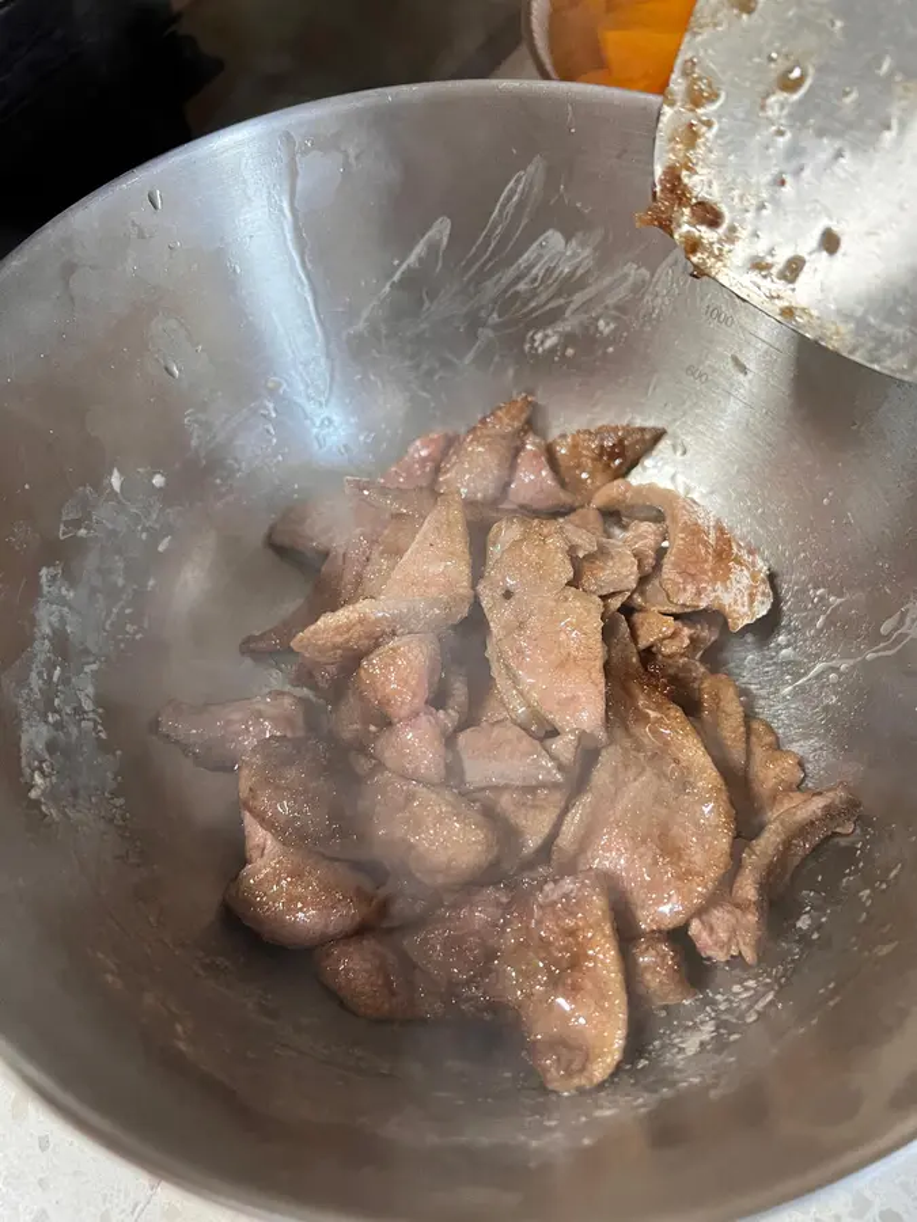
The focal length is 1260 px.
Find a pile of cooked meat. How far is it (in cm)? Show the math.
Location: (511, 744)
Edges: (473, 429), (554, 1086)
Size in pixels = √((554 - 473)² + (1086 - 429)²) = 662 px
Physical size ≈ 15.9 cm
Depth = focal length · physical size / size in pixels = 1260 · 15.9 / 662 = 30.3 cm
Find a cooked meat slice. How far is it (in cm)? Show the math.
Location: (650, 807)
Edges: (620, 617), (660, 929)
Size in pixels = √((660 - 620)² + (929 - 617)²) = 315 px
Physical size ≈ 7.3 cm
Depth = focal length · physical size / size in pixels = 1260 · 7.3 / 315 = 29.2 cm
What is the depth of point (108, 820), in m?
0.287
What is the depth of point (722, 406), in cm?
34.3
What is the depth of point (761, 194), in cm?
24.9
